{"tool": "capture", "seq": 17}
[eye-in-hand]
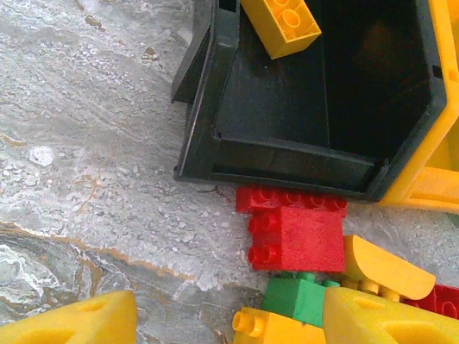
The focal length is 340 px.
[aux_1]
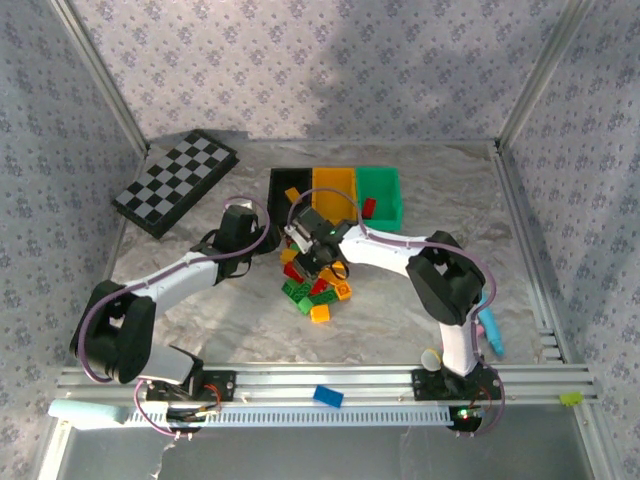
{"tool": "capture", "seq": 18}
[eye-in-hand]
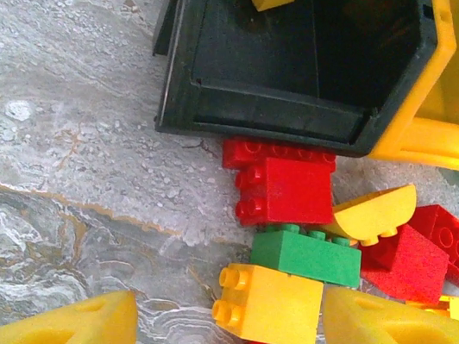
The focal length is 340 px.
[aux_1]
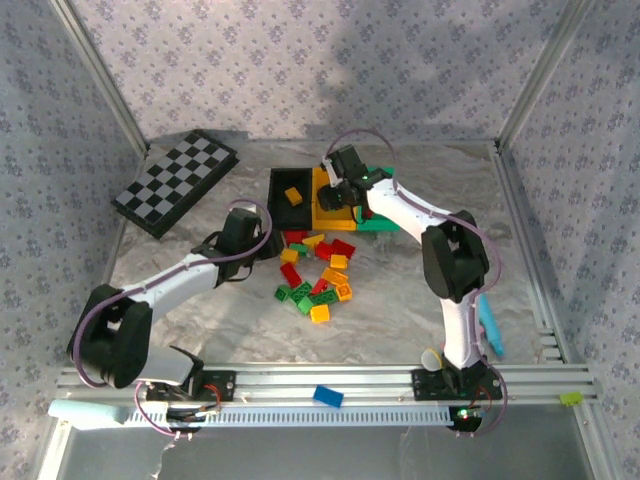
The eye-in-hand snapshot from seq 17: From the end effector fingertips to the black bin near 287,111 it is 6 inches.
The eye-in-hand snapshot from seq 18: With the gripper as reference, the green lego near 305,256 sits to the right.
